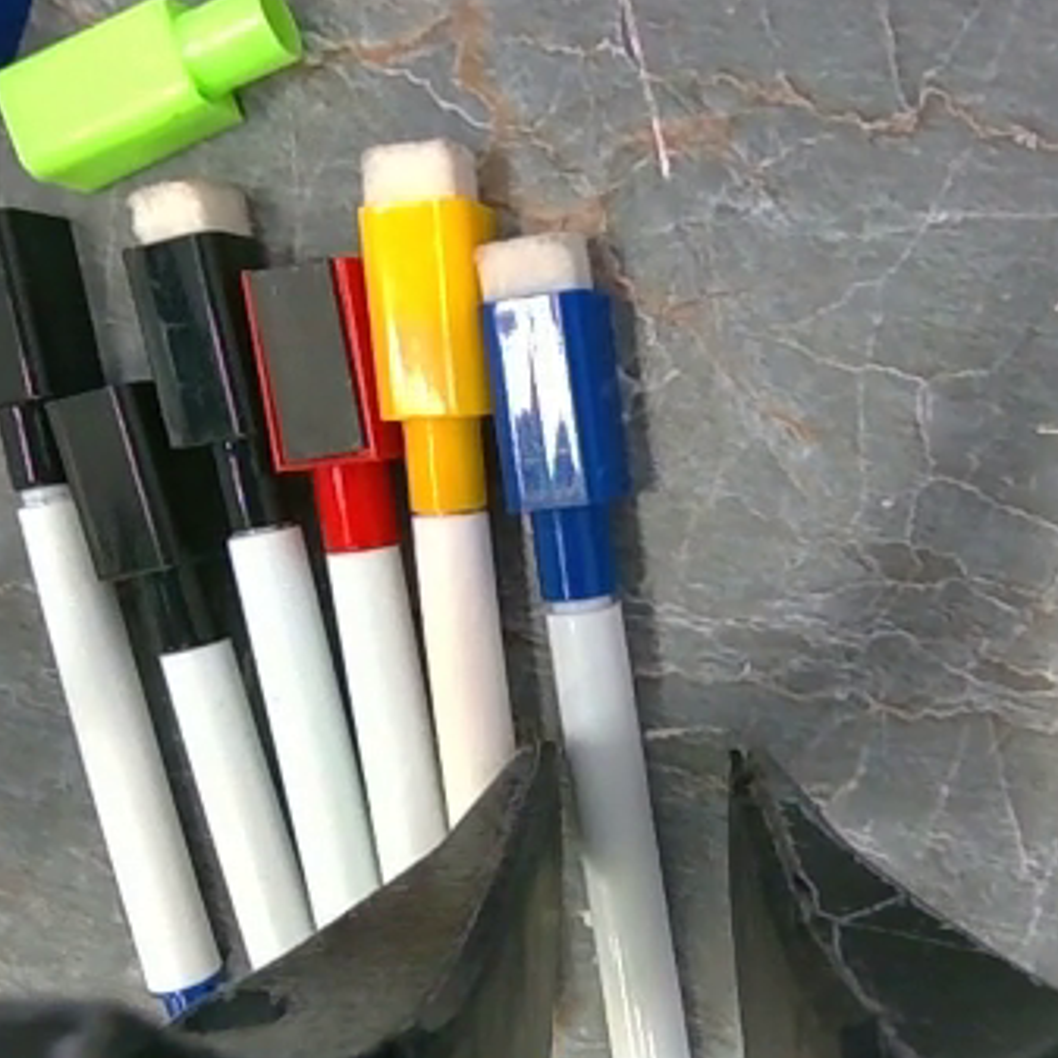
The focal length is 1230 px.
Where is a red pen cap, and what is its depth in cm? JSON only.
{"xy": [306, 309], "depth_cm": 13.8}
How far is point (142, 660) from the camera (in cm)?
16.3
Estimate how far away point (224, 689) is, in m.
0.155
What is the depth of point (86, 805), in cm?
17.2
